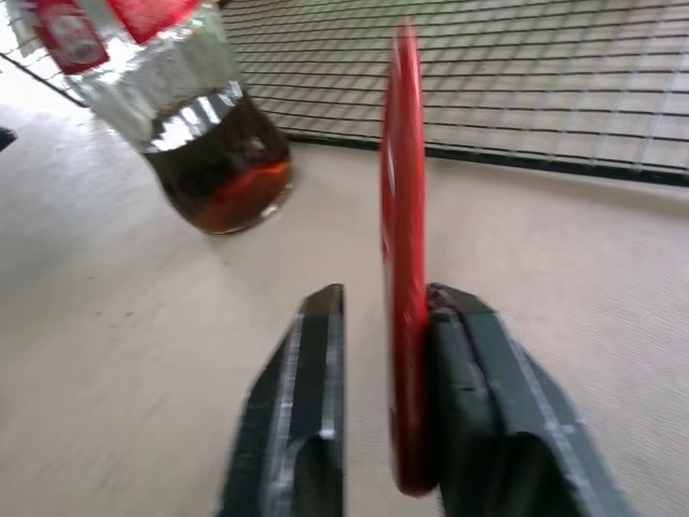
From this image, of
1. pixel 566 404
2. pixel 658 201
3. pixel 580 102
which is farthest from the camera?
pixel 580 102

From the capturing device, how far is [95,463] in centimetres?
13.7

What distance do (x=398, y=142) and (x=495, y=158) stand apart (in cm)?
8.8

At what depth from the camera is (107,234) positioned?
9.05 inches

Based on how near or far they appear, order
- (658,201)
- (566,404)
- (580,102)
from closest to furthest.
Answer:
(566,404)
(658,201)
(580,102)

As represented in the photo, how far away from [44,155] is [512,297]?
36.8 centimetres

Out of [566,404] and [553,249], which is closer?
[566,404]

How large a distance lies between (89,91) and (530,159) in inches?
6.13

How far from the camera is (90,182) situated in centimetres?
27.5

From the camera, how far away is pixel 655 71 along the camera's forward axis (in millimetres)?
153

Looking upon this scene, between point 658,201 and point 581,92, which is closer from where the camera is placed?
point 658,201

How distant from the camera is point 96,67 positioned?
0.457 ft

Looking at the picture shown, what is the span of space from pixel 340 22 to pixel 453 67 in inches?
4.39

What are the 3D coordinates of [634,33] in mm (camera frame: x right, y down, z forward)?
(120, -91, 171)

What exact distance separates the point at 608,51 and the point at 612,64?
0.010 meters

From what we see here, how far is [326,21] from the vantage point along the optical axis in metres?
0.285

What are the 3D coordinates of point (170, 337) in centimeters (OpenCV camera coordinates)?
(-6.6, 3.1, 16.4)

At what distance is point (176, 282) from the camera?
7.34 inches

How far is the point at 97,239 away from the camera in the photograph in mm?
230

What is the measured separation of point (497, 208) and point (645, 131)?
0.053m

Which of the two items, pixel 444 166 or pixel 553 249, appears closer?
pixel 553 249

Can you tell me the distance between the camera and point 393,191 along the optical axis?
8.1 cm

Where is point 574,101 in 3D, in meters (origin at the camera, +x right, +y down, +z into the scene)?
(0.088, -0.059, 0.158)
